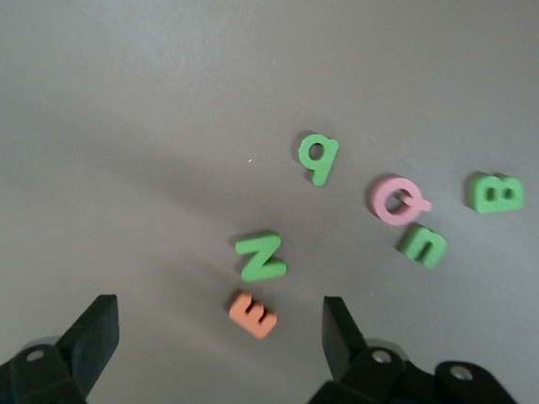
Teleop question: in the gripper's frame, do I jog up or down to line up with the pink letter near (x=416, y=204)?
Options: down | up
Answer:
up
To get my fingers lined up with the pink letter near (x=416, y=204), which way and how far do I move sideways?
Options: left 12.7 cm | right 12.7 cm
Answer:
right 12.7 cm
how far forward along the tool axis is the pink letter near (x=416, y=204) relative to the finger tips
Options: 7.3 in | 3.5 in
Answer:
3.5 in
